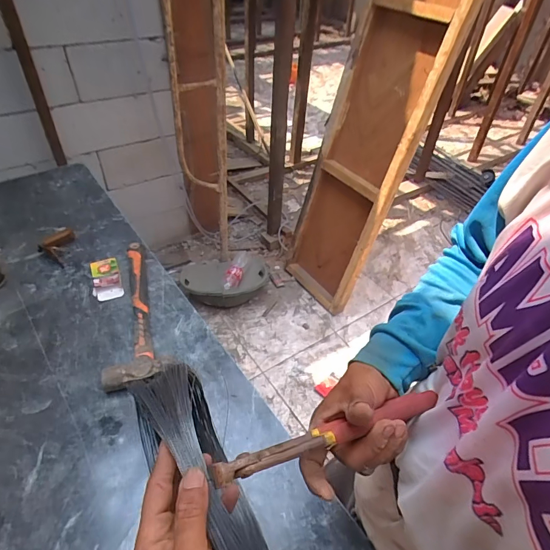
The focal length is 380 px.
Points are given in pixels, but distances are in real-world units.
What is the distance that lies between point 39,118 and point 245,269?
1.026 metres

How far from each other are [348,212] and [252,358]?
2.450 feet

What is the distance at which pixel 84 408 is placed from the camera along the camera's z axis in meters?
0.618

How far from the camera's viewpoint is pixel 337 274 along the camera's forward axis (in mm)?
1785

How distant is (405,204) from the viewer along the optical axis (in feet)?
8.104

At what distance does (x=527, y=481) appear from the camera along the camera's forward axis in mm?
228

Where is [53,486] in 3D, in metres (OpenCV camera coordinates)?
(-0.311, 0.296, 0.537)

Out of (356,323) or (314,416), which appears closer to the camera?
(314,416)

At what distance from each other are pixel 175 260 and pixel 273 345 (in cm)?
71.4

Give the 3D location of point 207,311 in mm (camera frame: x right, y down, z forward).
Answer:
(-314, 168, 1778)

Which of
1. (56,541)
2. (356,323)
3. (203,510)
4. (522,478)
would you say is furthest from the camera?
(356,323)

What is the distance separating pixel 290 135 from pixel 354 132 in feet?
4.184

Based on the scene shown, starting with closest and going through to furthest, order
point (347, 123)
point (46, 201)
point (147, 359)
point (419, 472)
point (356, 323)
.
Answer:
point (419, 472), point (147, 359), point (46, 201), point (347, 123), point (356, 323)

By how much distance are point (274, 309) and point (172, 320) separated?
1.067 m

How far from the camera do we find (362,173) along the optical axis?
1.520m

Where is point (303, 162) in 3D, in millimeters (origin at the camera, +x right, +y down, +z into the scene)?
(204, -810, 2773)

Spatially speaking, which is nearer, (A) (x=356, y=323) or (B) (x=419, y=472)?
(B) (x=419, y=472)

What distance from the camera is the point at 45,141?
1362 mm

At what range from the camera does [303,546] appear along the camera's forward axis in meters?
0.501

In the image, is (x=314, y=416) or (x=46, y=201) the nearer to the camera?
(x=314, y=416)

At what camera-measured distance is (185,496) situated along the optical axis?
0.279 metres

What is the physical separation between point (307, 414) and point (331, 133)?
1.126 m

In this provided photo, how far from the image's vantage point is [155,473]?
304 mm
